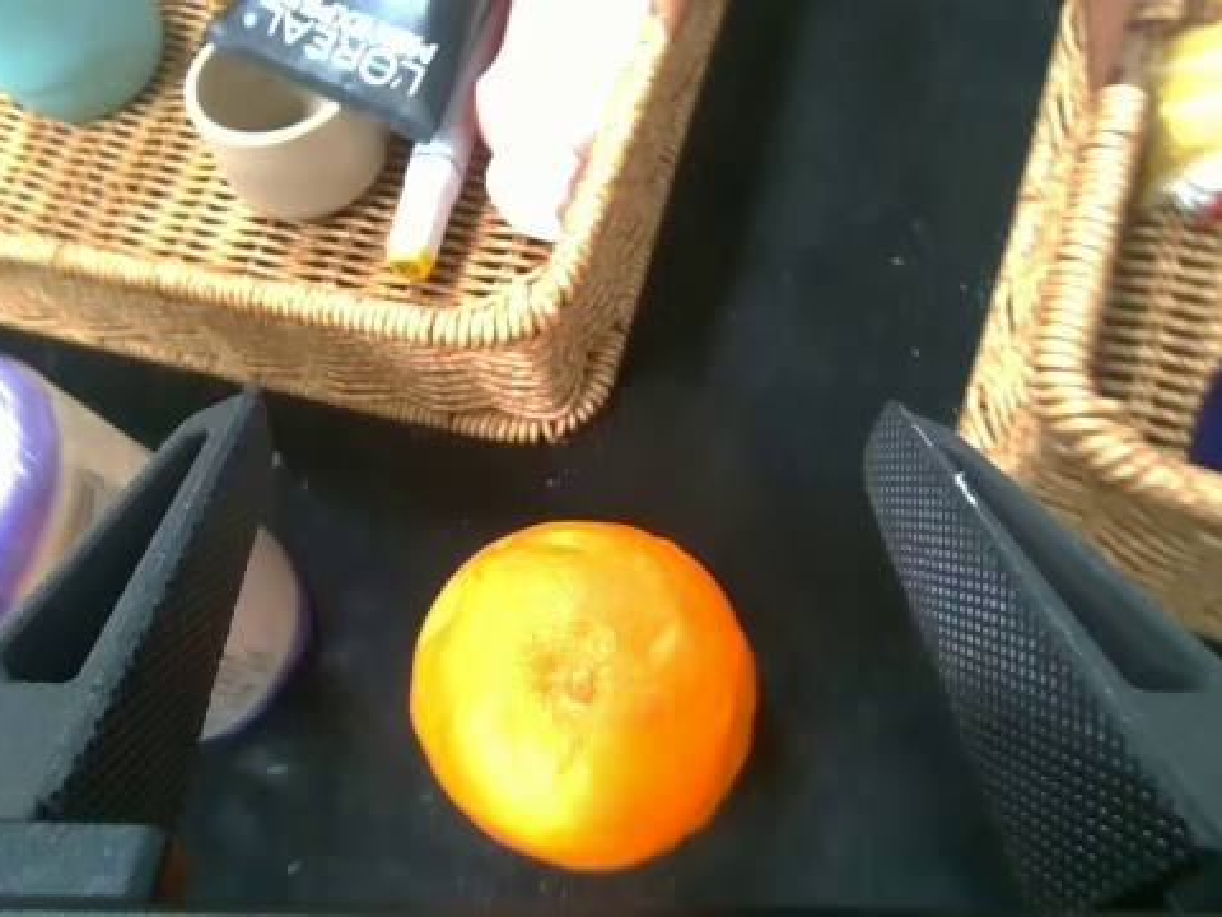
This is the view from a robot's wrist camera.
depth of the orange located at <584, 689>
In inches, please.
Close to 5.9 in.
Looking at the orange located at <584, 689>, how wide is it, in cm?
6.8 cm, roughly.
